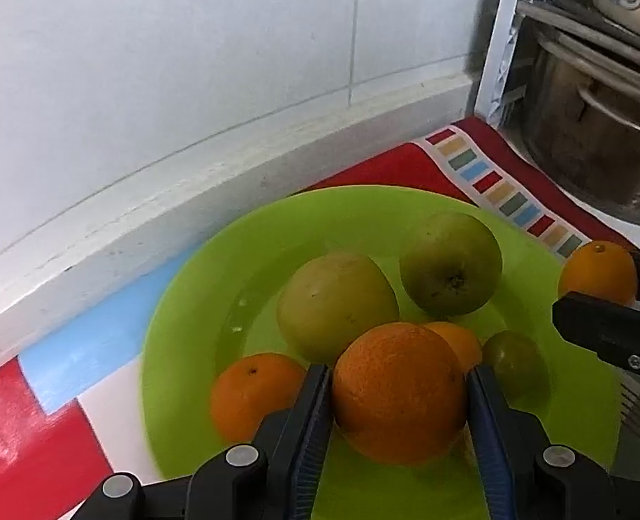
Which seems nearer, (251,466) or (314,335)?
(251,466)

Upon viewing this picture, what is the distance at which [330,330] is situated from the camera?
0.538 feet

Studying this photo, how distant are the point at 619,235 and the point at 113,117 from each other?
32.2 centimetres

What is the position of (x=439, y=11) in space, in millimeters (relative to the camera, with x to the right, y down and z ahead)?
(79, -183, 268)

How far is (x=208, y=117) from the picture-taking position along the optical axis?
215 millimetres

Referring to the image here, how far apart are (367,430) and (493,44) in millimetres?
299

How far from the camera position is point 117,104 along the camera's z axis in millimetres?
176

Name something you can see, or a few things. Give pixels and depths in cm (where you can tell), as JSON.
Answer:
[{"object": "steel pot", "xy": [622, 148], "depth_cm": 23.0}, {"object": "rack", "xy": [510, 34], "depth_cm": 26.8}, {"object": "patchwork cloth", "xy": [7, 442]}]

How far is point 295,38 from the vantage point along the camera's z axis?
0.217m

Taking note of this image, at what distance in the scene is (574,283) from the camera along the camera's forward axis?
0.420ft

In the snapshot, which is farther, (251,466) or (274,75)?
(274,75)

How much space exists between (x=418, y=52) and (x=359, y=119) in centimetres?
7.7

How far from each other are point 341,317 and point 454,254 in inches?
2.32

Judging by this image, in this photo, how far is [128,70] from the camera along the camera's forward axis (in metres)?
0.169

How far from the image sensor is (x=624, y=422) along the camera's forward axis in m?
0.161

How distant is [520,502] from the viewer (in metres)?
0.064

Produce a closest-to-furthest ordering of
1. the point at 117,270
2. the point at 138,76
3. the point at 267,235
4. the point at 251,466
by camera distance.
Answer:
the point at 251,466 < the point at 138,76 < the point at 117,270 < the point at 267,235

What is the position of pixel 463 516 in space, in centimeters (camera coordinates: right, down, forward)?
(5.1, 9.9, 13.6)
